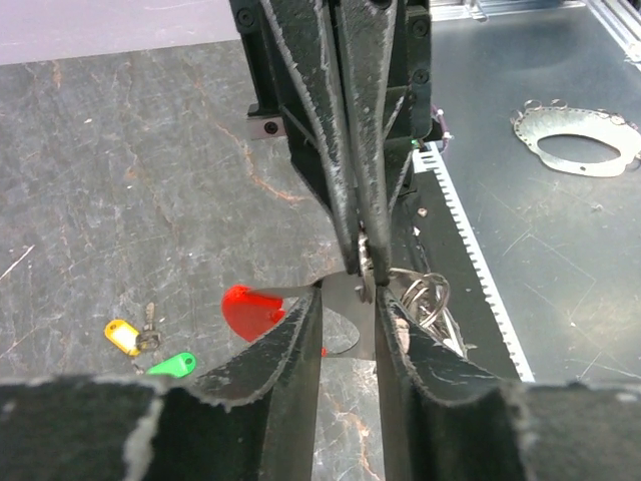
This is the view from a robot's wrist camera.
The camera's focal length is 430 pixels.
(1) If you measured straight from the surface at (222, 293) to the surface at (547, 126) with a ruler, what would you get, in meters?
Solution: Best guess: 0.487 metres.
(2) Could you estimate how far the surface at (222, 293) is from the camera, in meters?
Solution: The depth is 0.475 metres.
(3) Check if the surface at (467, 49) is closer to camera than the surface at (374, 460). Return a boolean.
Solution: false
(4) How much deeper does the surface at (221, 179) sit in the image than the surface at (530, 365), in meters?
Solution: 0.139 metres behind.
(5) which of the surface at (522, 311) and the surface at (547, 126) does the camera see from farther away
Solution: The surface at (547, 126), I'd say.
